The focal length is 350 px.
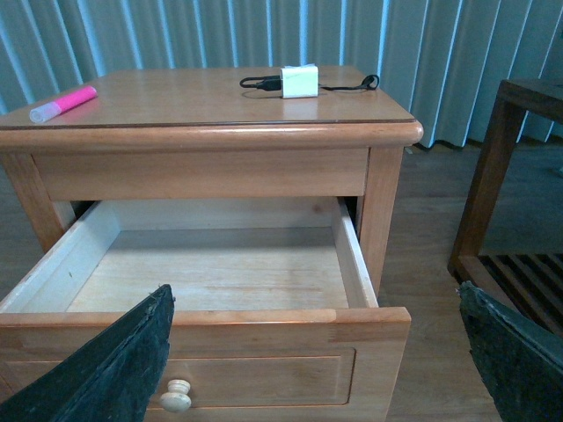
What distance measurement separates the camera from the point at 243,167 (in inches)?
15.34

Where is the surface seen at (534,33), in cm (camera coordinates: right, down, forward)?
(92.0, -66.3, 126.6)

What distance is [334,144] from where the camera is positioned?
368 millimetres

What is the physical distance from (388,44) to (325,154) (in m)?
1.199

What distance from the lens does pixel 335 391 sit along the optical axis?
0.303 metres

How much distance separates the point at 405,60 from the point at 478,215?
82.8 centimetres

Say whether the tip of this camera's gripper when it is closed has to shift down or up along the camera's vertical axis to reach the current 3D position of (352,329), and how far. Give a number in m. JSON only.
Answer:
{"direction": "down", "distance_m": 0.063}

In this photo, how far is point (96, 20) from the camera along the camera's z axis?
1291 mm

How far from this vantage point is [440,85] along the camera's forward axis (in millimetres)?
1400

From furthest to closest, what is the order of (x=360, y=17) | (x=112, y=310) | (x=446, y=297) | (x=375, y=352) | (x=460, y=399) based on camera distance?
1. (x=360, y=17)
2. (x=446, y=297)
3. (x=460, y=399)
4. (x=112, y=310)
5. (x=375, y=352)

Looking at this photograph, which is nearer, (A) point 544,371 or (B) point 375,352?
(A) point 544,371

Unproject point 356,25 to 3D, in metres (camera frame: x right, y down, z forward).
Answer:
(0.281, -0.716, 1.313)

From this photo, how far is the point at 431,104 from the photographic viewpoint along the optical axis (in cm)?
146.3

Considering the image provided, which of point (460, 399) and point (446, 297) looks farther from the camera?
point (446, 297)

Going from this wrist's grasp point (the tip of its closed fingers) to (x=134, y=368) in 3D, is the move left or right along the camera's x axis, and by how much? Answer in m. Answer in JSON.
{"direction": "left", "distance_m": 0.041}

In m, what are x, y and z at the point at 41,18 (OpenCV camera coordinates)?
(-0.873, -0.718, 1.261)

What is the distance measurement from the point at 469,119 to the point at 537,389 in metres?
1.617

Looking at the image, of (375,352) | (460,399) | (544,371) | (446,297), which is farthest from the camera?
(446,297)

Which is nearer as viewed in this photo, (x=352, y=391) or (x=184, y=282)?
(x=352, y=391)

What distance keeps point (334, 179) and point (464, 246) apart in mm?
606

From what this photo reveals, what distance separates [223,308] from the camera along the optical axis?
412mm

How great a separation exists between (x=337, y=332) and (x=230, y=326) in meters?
0.081

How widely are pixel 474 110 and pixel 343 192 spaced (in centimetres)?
135.8

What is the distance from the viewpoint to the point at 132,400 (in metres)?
0.077

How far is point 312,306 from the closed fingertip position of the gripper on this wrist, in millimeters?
322

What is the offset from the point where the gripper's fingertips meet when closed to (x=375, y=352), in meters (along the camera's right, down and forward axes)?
(0.065, 0.085, 0.174)

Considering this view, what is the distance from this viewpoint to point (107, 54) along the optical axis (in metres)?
1.358
